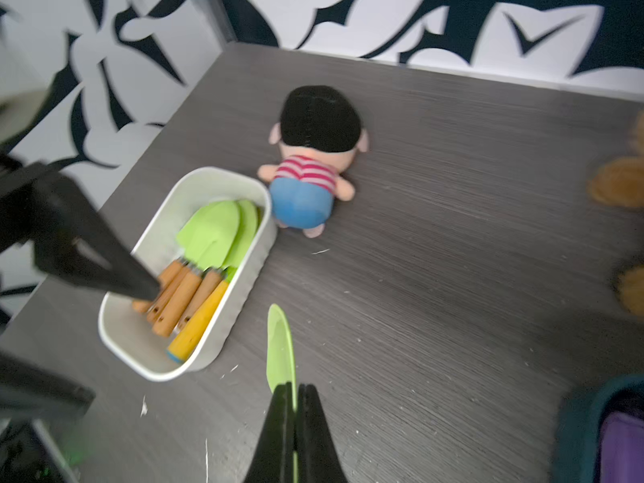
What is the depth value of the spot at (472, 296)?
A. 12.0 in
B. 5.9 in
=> A.
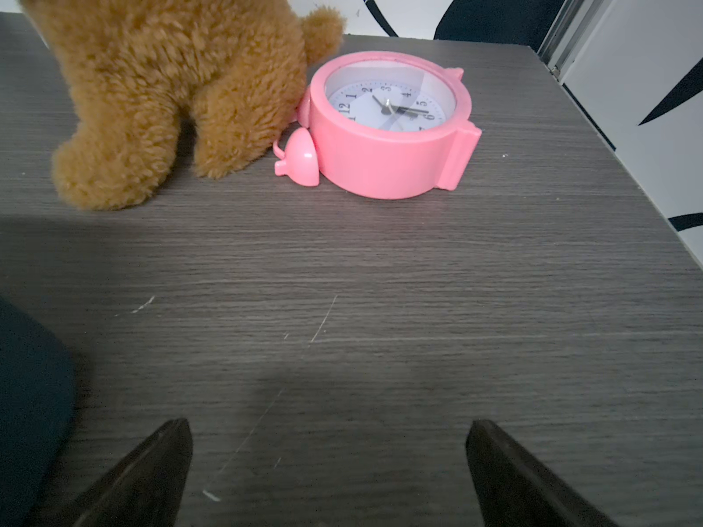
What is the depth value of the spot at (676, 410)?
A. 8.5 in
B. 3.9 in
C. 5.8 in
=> C.
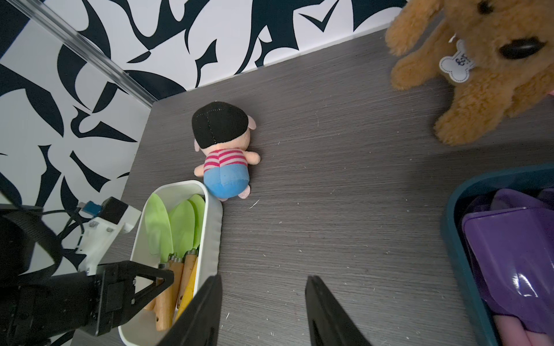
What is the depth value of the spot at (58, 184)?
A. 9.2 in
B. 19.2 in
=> B.
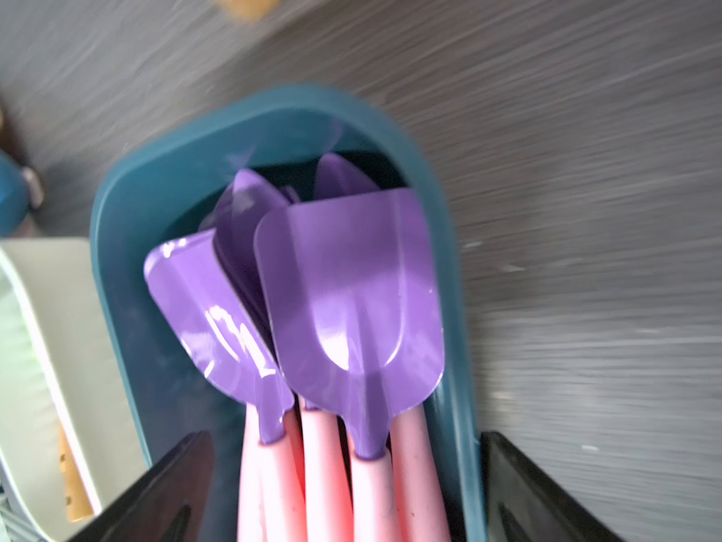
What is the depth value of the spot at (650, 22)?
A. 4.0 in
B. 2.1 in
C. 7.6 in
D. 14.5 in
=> A.
